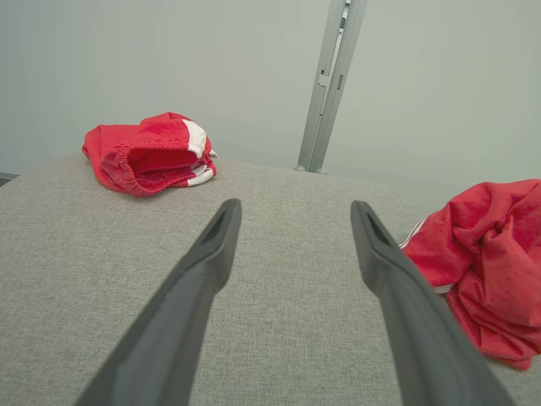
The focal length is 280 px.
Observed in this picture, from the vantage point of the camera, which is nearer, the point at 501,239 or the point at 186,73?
the point at 501,239

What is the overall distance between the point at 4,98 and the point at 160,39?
46.0cm

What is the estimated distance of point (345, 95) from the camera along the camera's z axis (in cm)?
68.1

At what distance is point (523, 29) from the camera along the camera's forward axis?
1.904 ft

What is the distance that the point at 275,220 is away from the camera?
1.054ft

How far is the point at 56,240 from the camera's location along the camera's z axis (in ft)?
0.85

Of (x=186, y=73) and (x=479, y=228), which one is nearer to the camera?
(x=479, y=228)

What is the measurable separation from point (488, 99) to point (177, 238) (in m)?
0.83

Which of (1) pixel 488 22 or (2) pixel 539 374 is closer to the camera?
(2) pixel 539 374

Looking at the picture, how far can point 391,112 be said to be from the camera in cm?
69.7

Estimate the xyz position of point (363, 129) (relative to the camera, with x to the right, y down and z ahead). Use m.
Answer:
(0.253, -0.200, 0.723)

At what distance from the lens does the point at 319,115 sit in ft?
2.33

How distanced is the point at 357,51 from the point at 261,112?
0.907 feet

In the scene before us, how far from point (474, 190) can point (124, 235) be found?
338 millimetres

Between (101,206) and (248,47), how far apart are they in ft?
1.68

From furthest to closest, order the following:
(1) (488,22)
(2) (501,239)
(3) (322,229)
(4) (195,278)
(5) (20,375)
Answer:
(1) (488,22) > (3) (322,229) > (2) (501,239) > (5) (20,375) > (4) (195,278)

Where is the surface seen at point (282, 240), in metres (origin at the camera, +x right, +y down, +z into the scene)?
(0.013, 0.040, 0.293)

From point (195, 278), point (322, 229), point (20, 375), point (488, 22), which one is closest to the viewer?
point (195, 278)

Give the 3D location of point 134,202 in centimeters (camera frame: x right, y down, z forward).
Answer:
(-15.4, 0.0, 32.0)

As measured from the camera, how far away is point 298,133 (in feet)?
2.42

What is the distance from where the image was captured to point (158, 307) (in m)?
0.07

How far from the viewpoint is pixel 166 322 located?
63 millimetres

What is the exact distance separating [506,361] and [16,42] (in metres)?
1.04
